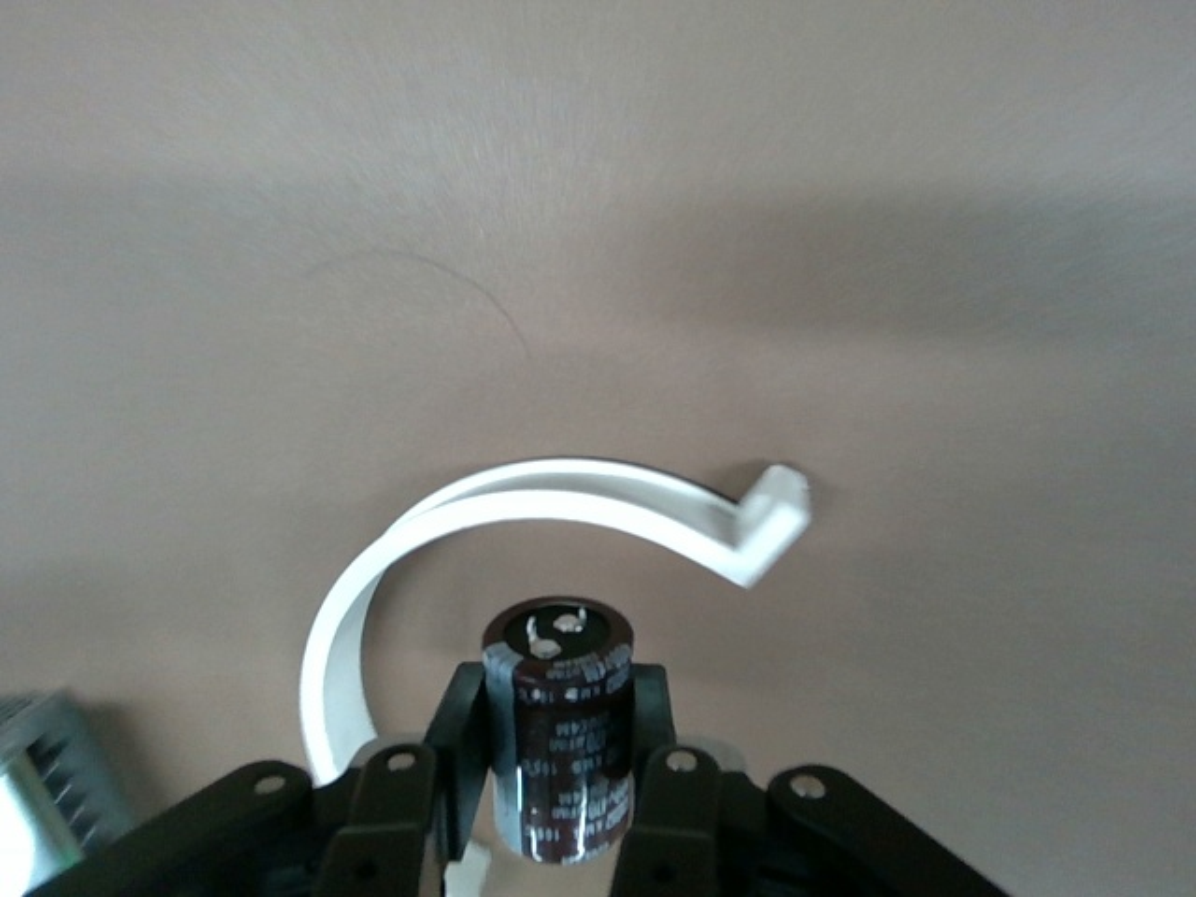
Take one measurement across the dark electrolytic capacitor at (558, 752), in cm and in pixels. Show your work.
Actual span ≈ 5.1 cm
Edge pixels: (558, 597), (558, 862)
Span in the image = 862 − 597 = 265 px
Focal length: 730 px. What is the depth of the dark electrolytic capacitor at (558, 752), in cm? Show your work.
Depth = focal length × actual span ÷ span in the image = 730 × 5.1 ÷ 265 = 14.0 cm
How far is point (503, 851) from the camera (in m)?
0.25
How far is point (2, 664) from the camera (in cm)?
25.4
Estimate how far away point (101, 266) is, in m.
0.20
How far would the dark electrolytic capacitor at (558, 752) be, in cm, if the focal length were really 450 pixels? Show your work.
Depth = focal length × actual span ÷ span in the image = 450 × 5.1 ÷ 265 = 8.7 cm
